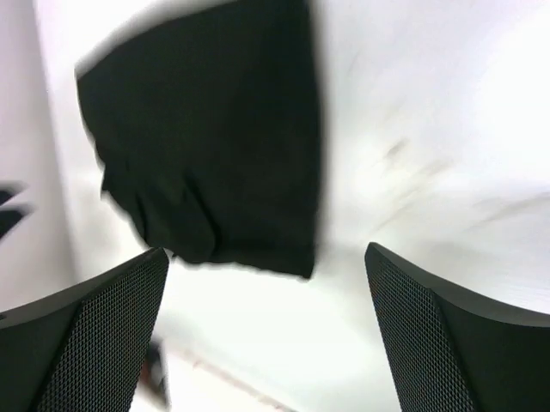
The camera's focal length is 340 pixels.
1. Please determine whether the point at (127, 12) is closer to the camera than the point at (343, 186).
no
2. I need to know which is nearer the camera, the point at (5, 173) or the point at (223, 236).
point at (223, 236)
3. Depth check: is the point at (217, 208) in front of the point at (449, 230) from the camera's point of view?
no
